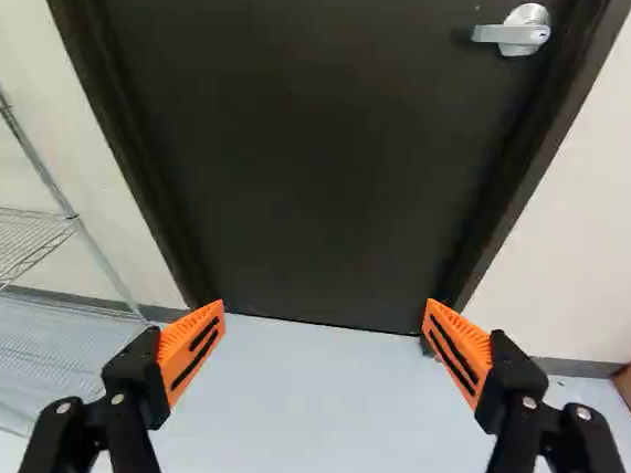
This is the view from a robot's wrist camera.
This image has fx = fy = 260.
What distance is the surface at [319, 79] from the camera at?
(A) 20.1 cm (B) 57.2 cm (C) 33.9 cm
B
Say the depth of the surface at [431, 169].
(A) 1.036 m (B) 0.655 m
B
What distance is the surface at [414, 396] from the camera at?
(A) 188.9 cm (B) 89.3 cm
B
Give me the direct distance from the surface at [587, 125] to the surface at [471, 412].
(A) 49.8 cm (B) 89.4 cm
B
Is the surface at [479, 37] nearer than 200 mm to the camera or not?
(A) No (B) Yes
A
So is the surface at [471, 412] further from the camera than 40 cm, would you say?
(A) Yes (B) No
A
